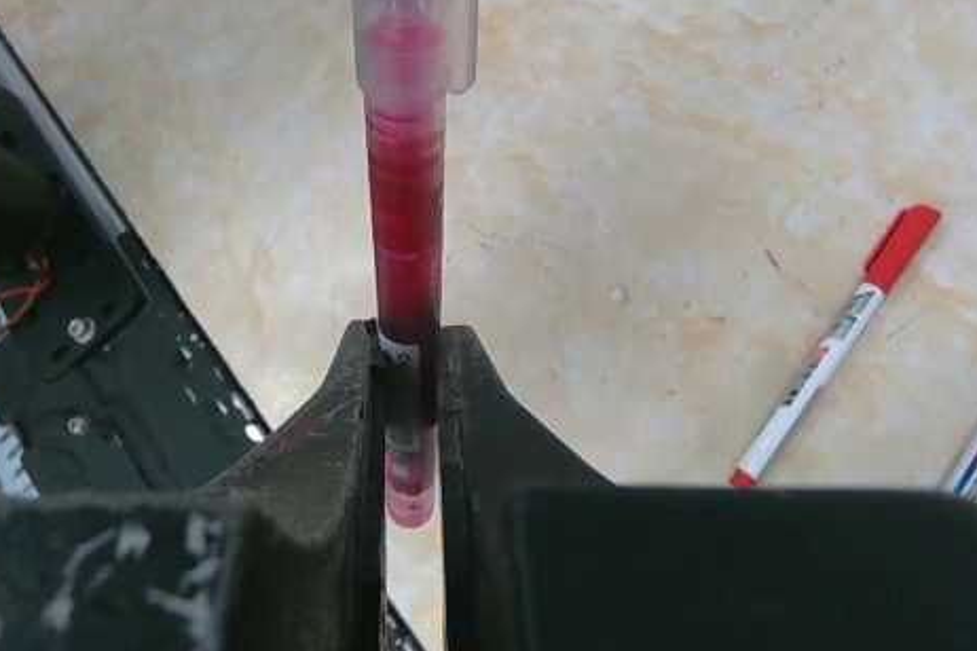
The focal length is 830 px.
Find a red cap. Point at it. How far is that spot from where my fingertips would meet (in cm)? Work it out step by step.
Where the fingertips would meet: pixel (425, 335), depth: about 14.9 cm
Red cap: pixel (918, 220), depth: about 33.8 cm
Forward = object depth - fingertip depth = 33.8 - 14.9 = 18.9 cm
Right of the fingertips: about 19.8 cm
Down from the fingertips: about -2.1 cm
Straight-line distance = sqrt(forward^2 + right^2 + down^2) = sqrt(18.9^2 + 19.8^2 + (-2.1)^2) = 27.5 cm
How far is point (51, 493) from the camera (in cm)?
41.3
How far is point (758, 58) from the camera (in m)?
0.392
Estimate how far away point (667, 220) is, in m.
0.378
